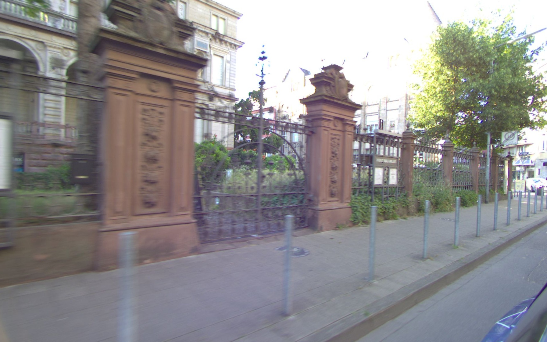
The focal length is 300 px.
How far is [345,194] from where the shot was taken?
7.18m

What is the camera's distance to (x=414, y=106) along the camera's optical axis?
16636 millimetres

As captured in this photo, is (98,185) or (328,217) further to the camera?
(328,217)

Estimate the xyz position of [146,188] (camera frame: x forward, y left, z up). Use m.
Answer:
(4.16, 1.77, -0.24)

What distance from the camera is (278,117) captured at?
6.14 m

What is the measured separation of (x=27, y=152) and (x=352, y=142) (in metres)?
6.17

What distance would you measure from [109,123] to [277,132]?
313 cm

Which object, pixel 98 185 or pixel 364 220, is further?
pixel 364 220

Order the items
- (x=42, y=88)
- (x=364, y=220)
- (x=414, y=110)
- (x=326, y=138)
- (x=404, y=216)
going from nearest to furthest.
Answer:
(x=42, y=88)
(x=326, y=138)
(x=364, y=220)
(x=404, y=216)
(x=414, y=110)

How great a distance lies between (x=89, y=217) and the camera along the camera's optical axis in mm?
3913

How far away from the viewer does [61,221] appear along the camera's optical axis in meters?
3.52

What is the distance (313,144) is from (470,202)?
9393mm

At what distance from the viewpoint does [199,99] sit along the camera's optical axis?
469cm

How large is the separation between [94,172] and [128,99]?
101 cm

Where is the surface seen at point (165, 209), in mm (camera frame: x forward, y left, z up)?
(4346, 1574, -535)

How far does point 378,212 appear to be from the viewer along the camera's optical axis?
8.15m

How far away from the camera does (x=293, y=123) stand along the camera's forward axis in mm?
6231

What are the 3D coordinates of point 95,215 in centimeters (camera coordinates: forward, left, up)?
(401, 240, -58)

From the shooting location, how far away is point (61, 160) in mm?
3528

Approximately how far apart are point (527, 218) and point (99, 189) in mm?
12359

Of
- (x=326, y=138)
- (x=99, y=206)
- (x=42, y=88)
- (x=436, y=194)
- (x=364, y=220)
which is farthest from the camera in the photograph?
(x=436, y=194)

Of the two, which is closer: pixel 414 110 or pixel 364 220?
pixel 364 220

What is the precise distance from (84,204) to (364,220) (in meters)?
6.14
